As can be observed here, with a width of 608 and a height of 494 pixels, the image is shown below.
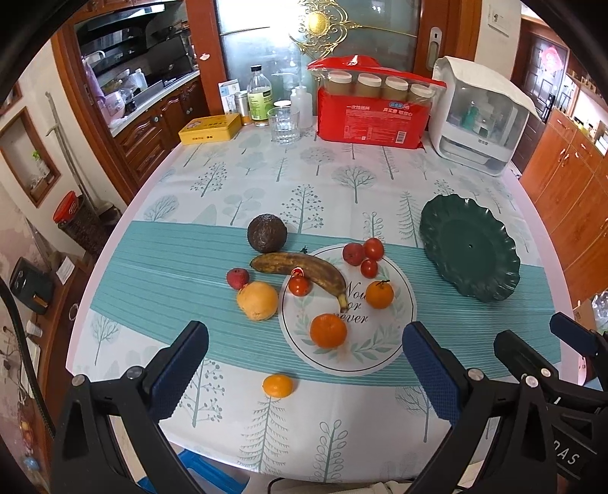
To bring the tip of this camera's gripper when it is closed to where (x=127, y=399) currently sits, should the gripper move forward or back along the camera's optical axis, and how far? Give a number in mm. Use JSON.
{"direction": "back", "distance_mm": 82}

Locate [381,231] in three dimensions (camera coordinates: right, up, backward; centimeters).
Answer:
(13.9, 4.5, -39.4)

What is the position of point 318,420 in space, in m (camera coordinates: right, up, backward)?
(0.020, -0.203, -0.241)

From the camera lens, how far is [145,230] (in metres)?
0.421

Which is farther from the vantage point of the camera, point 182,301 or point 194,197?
point 194,197

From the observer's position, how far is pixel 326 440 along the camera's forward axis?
8.85 inches

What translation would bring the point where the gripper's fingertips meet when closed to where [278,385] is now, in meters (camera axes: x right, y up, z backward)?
(-0.028, -0.114, -0.113)

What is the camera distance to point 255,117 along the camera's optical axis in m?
0.608

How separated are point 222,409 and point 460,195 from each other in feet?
2.043

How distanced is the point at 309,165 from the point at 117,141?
123.9 centimetres

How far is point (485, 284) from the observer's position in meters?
0.314

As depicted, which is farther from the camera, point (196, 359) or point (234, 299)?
point (234, 299)

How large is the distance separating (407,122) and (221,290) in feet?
1.836

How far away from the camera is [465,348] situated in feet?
0.895

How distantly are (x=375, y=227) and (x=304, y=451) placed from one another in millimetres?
370

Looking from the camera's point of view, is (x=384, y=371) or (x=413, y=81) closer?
(x=384, y=371)

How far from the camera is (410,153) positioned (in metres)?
0.534

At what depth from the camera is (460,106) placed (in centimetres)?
38.9

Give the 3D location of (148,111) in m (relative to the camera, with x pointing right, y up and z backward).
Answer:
(-1.036, 0.978, -1.079)

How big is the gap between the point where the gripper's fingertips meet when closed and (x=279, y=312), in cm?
20.0

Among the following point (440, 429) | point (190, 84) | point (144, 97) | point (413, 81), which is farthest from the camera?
point (190, 84)

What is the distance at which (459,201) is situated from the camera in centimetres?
40.4

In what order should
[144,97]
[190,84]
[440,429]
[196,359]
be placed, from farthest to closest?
1. [190,84]
2. [144,97]
3. [440,429]
4. [196,359]

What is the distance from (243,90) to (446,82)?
0.625 metres

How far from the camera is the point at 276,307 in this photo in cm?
30.0

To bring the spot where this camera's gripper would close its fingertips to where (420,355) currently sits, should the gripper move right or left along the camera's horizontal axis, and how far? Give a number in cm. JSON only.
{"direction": "right", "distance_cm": 5.3}

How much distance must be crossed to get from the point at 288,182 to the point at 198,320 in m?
0.320
